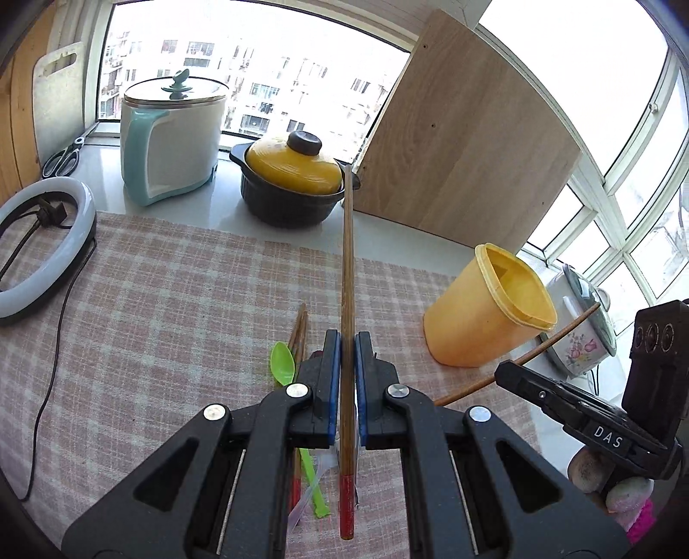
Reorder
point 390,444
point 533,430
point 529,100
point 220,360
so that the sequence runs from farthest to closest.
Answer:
point 529,100 → point 533,430 → point 220,360 → point 390,444

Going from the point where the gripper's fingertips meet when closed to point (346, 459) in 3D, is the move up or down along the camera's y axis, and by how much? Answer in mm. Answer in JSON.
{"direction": "down", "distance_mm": 57}

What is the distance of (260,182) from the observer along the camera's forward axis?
1.000ft

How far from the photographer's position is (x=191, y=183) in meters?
0.326

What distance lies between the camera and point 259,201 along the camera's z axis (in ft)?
1.095

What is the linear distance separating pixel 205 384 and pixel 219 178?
0.333 metres

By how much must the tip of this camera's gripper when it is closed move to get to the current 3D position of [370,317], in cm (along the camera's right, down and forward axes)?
(3.3, 2.3, 20.3)

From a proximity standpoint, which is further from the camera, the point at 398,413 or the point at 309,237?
the point at 309,237

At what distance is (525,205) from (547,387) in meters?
0.586

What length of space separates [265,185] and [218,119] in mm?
136

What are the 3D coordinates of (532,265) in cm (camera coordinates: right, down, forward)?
(67.9, -2.3, 78.7)

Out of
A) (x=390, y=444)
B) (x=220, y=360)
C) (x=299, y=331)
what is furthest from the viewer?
(x=299, y=331)

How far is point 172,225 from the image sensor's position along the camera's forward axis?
289mm

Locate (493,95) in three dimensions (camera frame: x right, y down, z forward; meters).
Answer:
(0.271, -0.322, 0.348)

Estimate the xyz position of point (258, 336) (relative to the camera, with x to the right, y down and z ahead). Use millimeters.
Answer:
(-88, 66, 254)

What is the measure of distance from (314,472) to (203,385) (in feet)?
0.410

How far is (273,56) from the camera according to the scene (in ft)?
1.157

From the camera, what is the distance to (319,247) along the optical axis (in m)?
0.380

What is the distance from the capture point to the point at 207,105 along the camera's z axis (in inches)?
10.07

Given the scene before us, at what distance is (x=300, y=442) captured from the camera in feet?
0.212

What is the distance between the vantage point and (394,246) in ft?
1.519

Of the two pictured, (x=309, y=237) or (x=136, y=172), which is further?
(x=309, y=237)

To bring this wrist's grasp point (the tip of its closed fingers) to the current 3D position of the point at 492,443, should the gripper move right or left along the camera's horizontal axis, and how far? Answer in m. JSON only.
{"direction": "right", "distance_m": 0.038}

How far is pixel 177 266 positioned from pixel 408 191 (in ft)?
1.327

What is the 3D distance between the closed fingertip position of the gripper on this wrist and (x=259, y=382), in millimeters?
141

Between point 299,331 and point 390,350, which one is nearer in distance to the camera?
point 299,331

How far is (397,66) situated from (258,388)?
557mm
